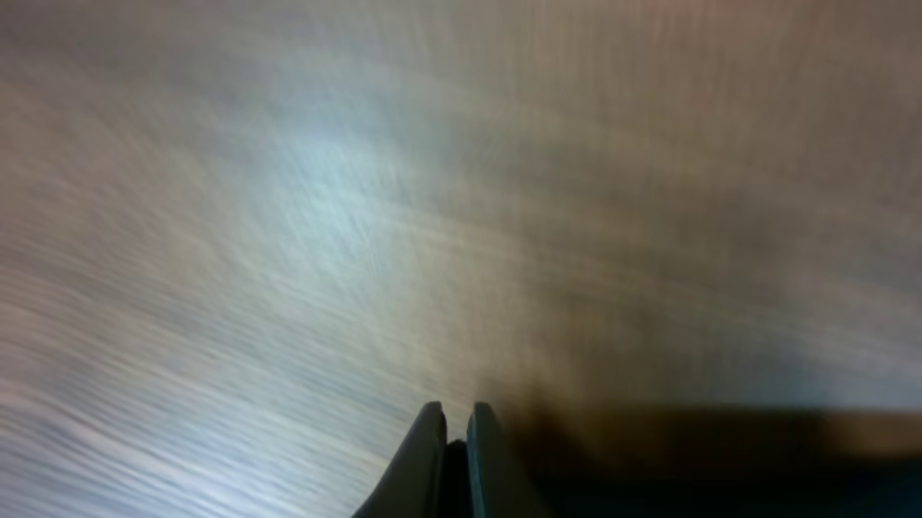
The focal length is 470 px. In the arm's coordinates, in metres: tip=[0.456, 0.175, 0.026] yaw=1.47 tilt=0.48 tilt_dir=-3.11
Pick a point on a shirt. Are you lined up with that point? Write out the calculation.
Shirt: pixel (721, 461)
Where the gripper would land: (467, 380)
Offset right in the image ≈ 0.071 m
Offset up in the image ≈ -0.021 m
Image right, in the arm's axes = (cos(yaw), sin(yaw)) = (cos(1.47), sin(1.47)) = (0.101, 0.995)
Image up, in the arm's axes = (-sin(yaw), cos(yaw)) = (-0.995, 0.101)
Move = offset right * image right + offset up * image up = 0.071 * (0.101, 0.995) + (-0.021) * (-0.995, 0.101) = (0.028, 0.069) m
Target = tip + move = (0.456, 0.175) + (0.028, 0.069) = (0.484, 0.244) m
Distance to move = sqrt(0.028^2 + 0.069^2) = 0.074 m
Lined up (within 0.02 m)? 0.074 >= 0.02, so no
